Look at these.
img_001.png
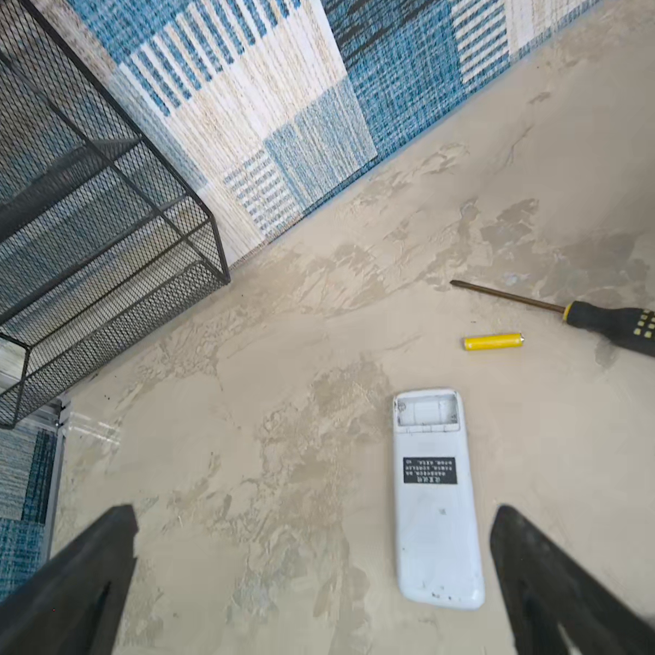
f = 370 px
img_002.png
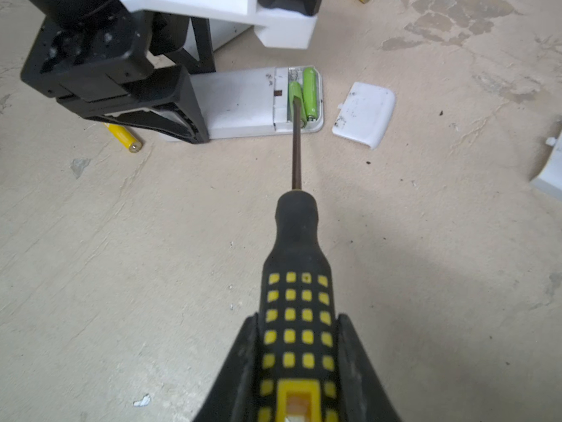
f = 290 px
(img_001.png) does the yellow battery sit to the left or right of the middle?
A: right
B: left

A

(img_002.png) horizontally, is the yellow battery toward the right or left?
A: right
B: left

B

